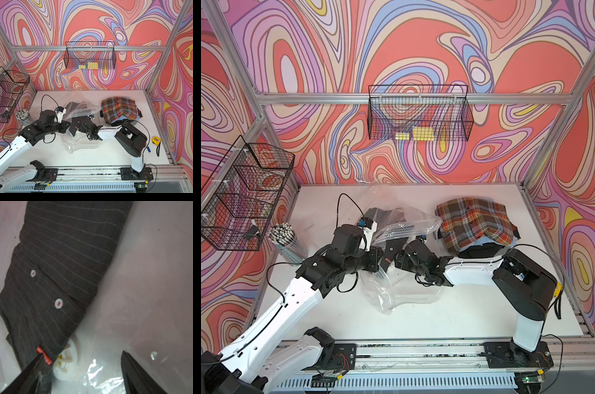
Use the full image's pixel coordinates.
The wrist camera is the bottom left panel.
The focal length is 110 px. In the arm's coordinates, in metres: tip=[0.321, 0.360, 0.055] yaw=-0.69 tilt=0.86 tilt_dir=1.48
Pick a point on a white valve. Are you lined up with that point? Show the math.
White valve: at (64, 361)
Going straight down, the gripper lands at: (101, 351)
Offset right in the image ≈ -0.051 m
Offset up in the image ≈ -0.018 m
Image right, in the arm's axes = (cos(yaw), sin(yaw)) = (cos(-0.69), sin(-0.69)) = (0.771, -0.637)
Image up, in the arm's axes = (-sin(yaw), cos(yaw)) = (0.637, 0.771)
Move = offset right × image right + offset up × image up = -0.051 × (0.771, -0.637) + (-0.018) × (0.637, 0.771) = (-0.051, 0.019) m
Target = tip + move = (0.321, 0.360) + (-0.051, 0.019) = (0.270, 0.379) m
Length of the move = √((-0.051)² + 0.019²) = 0.054 m
Lined up (within 0.02 m)? 0.054 ≥ 0.02, so no
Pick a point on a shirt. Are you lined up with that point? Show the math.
Shirt: at (62, 267)
Going straight down, the gripper lands at: (101, 351)
Offset right in the image ≈ -0.046 m
Offset up in the image ≈ 0.098 m
Image right, in the arm's axes = (cos(yaw), sin(yaw)) = (cos(-0.69), sin(-0.69)) = (0.771, -0.637)
Image up, in the arm's axes = (-sin(yaw), cos(yaw)) = (0.637, 0.771)
Move = offset right × image right + offset up × image up = -0.046 × (0.771, -0.637) + 0.098 × (0.637, 0.771) = (0.027, 0.105) m
Target = tip + move = (0.321, 0.360) + (0.027, 0.105) = (0.348, 0.465) m
Length of the move = √(0.027² + 0.105²) = 0.108 m
Lined up (within 0.02 m)? 0.108 ≥ 0.02, so no
